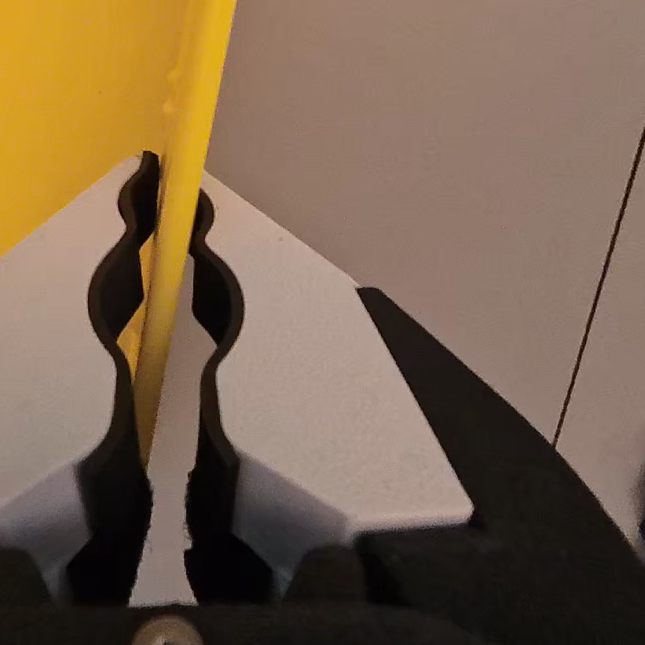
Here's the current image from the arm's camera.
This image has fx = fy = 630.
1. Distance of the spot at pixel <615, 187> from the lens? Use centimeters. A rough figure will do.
25 centimeters
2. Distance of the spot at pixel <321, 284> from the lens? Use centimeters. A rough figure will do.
10 centimeters
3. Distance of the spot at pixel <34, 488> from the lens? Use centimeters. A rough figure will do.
7 centimeters
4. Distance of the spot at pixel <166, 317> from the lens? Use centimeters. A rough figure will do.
12 centimeters
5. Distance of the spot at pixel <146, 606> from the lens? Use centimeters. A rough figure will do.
6 centimeters
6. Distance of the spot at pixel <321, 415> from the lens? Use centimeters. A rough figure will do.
8 centimeters
